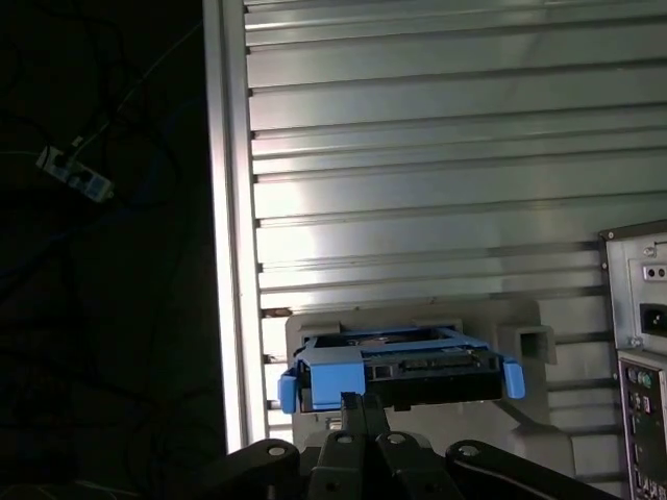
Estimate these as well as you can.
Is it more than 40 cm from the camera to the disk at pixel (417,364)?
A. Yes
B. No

B

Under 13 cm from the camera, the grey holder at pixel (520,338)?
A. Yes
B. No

B

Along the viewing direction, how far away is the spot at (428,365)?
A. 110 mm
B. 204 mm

B

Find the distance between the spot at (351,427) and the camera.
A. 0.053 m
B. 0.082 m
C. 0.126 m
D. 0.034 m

C

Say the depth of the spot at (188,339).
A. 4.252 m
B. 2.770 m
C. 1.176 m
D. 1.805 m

C

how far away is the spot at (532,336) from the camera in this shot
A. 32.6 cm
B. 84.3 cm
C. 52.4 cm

A

